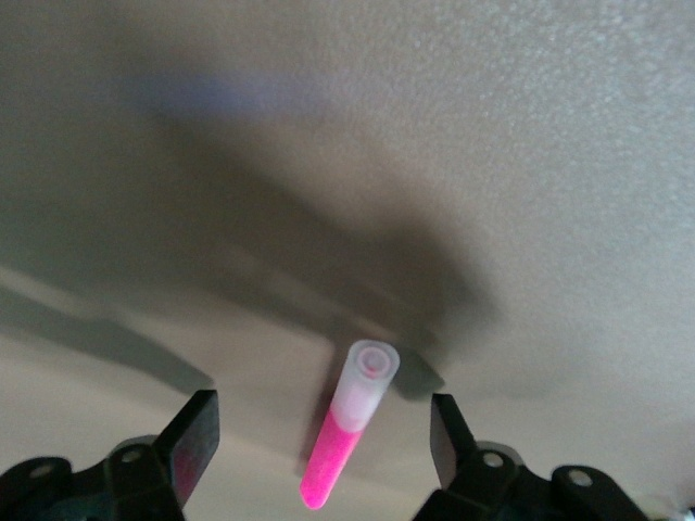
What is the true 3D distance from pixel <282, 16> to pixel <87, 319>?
10.2 centimeters.
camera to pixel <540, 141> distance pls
7.8 centimeters.
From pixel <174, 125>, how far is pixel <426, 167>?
4.8 centimeters.
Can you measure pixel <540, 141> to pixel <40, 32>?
8.6 centimeters.
